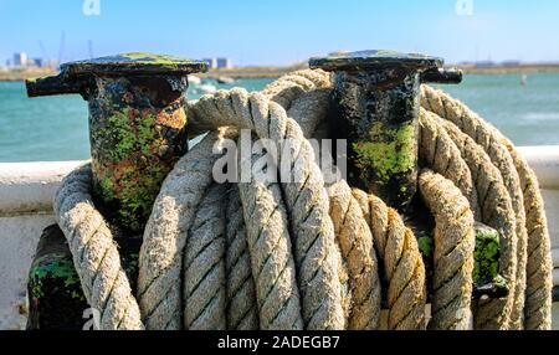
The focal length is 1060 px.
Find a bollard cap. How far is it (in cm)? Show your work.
Pixel: (113, 68)
Endpoints: (26, 85), (206, 63)
Size in pixels = √((206 - 26)² + (85 - 63)²) = 181 px
Real size ≈ 23.9 cm
Distance from the camera = focal length × real size / size in pixels = 1060 × 23.9 / 181 = 140.0 cm
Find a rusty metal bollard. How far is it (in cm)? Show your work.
Pixel: (116, 165)
Endpoints: (56, 327), (150, 53)
Size in pixels = √((150 - 56)² + (327 - 53)²) = 290 px
Real size ≈ 38.7 cm
Distance from the camera = focal length × real size / size in pixels = 1060 × 38.7 / 290 = 141.5 cm
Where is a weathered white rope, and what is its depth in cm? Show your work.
Pixel: (316, 231)
Endpoints: (70, 238), (543, 220)
Size in pixels = √((543 - 70)² + (238 - 220)²) = 473 px
Real size ≈ 61.2 cm
Distance from the camera = focal length × real size / size in pixels = 1060 × 61.2 / 473 = 137.2 cm
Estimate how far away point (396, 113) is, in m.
1.464
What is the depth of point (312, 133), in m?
1.498
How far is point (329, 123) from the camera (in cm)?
152.3
